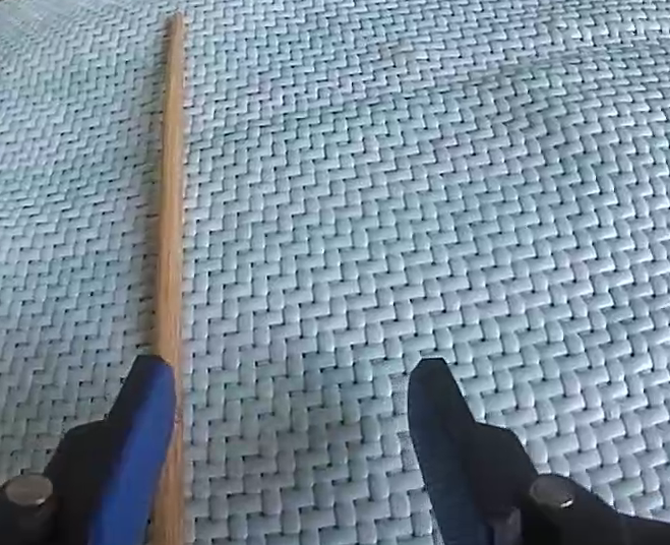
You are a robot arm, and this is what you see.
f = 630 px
range the spot at (666, 59) to the spot at (302, 201) (centimetres) ... 14
the spot at (460, 253) camera depth (centimetres) ... 16
distance from camera to the spot at (539, 186) (centimetres) ... 17
viewer distance to the spot at (302, 201) (centimetres) ... 17
deeper of the spot at (524, 543) and the spot at (666, 59) ... spot at (666, 59)
the spot at (369, 357) camera range (centimetres) ... 15
the spot at (178, 145) z distance from camera (centimetres) ... 19
